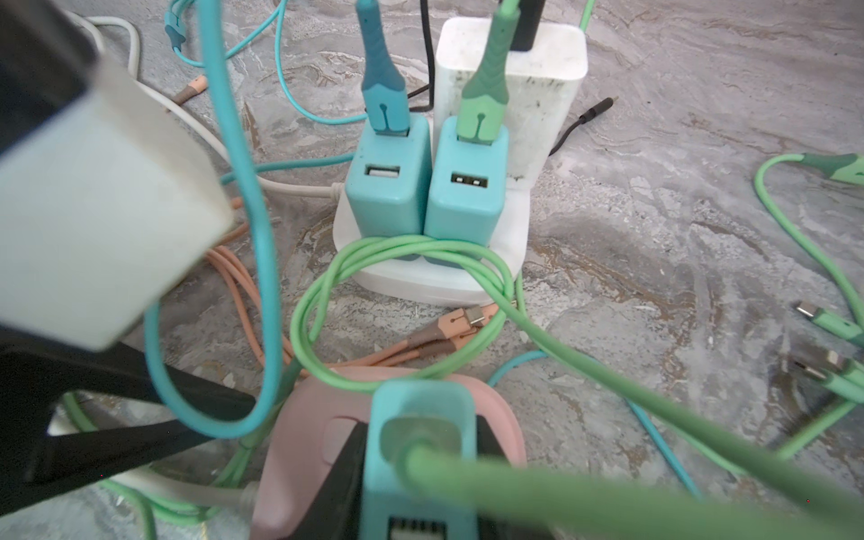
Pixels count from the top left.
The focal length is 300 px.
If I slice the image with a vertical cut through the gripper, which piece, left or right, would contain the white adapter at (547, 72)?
Right
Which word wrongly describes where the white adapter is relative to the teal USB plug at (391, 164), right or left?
Left
